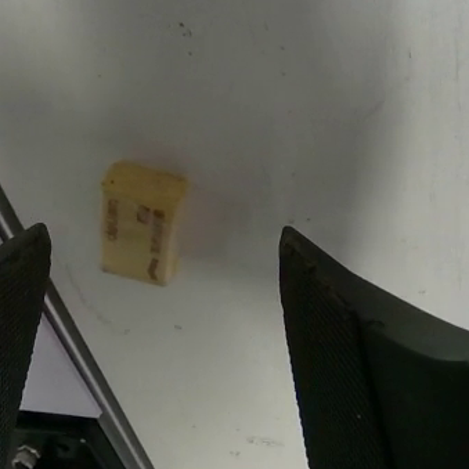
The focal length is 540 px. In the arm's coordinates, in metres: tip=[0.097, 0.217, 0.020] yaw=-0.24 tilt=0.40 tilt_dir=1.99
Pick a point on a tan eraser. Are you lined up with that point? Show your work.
Tan eraser: pixel (144, 223)
Going straight down, the gripper lands at: (162, 237)
Error right in the image ≈ -0.005 m
Error up in the image ≈ 0.005 m
Image right, in the arm's axes = (cos(yaw), sin(yaw)) = (cos(-0.24), sin(-0.24)) = (0.971, -0.238)
Image up, in the arm's axes = (-sin(yaw), cos(yaw)) = (0.238, 0.971)
Move = error right × image right + error up × image up = -0.005 × (0.971, -0.238) + 0.005 × (0.238, 0.971) = (-0.004, 0.006) m
New position = tip + move = (0.097, 0.217) + (-0.004, 0.006) = (0.093, 0.223) m
Distance to move = √((-0.004)² + 0.006²) = 0.007 m
Lined up (within 0.02 m)? 0.007 < 0.02, so yes
